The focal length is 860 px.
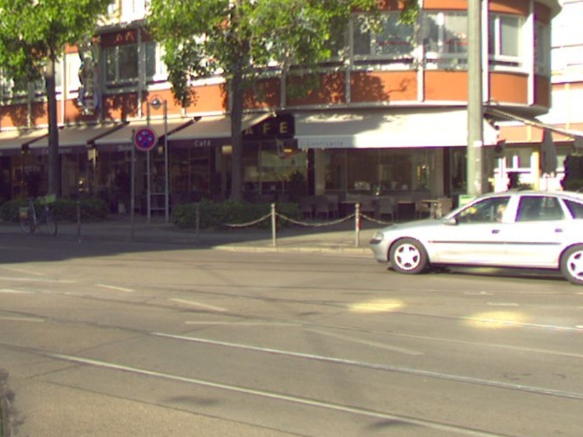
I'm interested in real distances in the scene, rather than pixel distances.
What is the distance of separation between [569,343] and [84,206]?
3353 centimetres

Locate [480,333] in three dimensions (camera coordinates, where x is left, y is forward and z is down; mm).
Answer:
(-2395, 12496, 1469)

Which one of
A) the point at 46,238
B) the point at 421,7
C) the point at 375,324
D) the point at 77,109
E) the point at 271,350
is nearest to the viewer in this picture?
the point at 271,350

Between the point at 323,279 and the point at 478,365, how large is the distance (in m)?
11.7

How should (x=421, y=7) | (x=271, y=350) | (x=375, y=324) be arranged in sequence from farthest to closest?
1. (x=421, y=7)
2. (x=375, y=324)
3. (x=271, y=350)

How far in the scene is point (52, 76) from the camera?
31.5 m

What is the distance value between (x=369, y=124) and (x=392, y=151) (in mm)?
1804

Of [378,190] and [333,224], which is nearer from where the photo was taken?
[333,224]

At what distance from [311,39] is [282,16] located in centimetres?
114

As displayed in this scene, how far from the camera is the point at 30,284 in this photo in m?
19.9

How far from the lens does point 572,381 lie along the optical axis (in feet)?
31.1

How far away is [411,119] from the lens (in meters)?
31.2

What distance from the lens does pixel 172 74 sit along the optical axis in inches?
1140

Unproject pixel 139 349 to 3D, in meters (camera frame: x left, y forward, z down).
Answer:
(1.94, 11.10, 1.65)

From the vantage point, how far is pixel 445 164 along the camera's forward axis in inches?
1159

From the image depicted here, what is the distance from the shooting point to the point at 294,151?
3412 centimetres

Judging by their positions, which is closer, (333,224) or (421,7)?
(421,7)

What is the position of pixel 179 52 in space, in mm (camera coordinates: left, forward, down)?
(3326, 25784, -4856)

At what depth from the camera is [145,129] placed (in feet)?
116

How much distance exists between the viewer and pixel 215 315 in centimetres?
1429

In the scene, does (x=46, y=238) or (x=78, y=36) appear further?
(x=78, y=36)

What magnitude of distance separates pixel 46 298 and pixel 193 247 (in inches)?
406

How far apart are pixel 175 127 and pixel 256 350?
1988 centimetres
